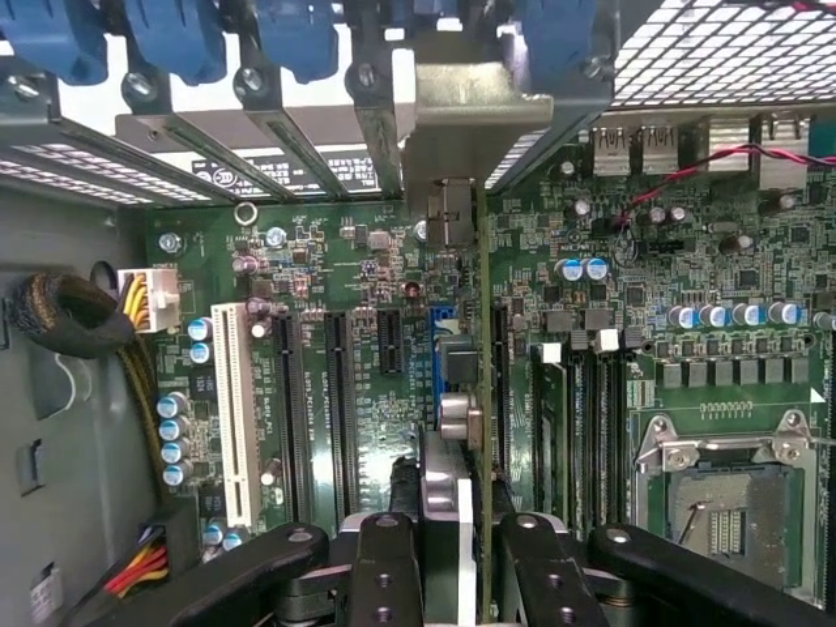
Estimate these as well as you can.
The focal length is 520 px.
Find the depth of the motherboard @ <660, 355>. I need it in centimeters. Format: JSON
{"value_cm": 20.7}
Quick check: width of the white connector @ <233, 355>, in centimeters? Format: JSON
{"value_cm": 1.3}
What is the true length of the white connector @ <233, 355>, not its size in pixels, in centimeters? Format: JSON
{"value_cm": 8.6}
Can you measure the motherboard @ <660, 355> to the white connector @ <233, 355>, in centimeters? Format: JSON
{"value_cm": 16.8}
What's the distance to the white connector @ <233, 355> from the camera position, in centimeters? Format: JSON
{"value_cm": 19.2}
